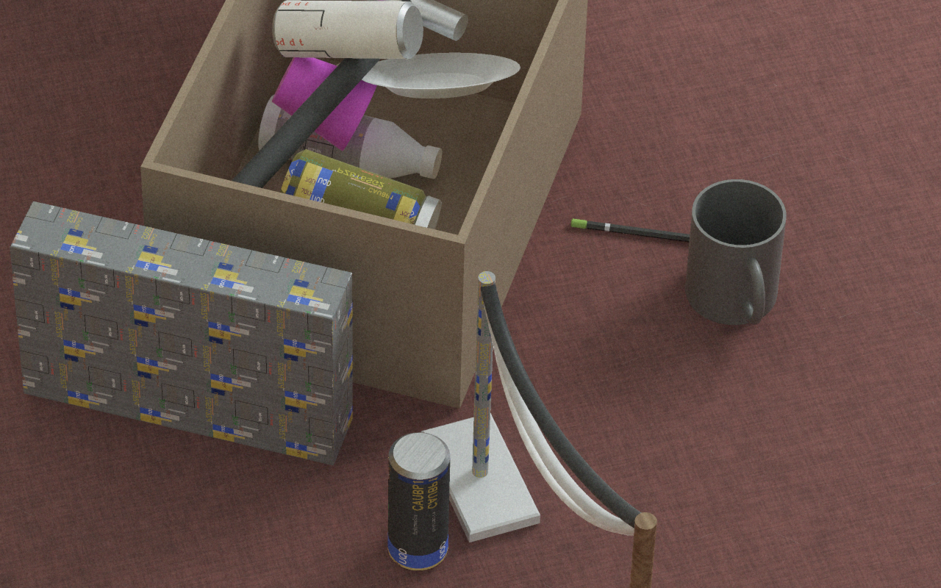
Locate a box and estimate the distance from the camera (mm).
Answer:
(184, 332), 3493 mm

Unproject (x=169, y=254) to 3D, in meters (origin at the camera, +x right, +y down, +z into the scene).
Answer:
(-0.263, -0.034, 3.472)

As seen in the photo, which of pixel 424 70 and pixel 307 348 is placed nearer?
pixel 307 348

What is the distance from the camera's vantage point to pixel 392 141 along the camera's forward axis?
377.0cm

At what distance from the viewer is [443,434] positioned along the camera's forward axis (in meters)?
3.579

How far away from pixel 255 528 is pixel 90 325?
232 millimetres

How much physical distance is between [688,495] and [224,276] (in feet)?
1.524

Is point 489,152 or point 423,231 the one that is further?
point 489,152

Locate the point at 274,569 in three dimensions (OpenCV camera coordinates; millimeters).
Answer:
(-172, 242, 3490)

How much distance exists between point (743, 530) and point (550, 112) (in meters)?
0.455

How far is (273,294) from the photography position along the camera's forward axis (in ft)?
11.296

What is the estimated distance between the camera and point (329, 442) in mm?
3548

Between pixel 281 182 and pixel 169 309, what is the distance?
14.10 inches

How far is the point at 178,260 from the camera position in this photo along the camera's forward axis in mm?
3468

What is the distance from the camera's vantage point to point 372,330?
357.7 cm

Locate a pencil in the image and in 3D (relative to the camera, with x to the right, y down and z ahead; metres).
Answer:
(630, 230), at (0.152, -0.060, 3.765)

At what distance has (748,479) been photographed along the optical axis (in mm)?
3570

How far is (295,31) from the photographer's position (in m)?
3.675

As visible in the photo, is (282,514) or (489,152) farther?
(489,152)
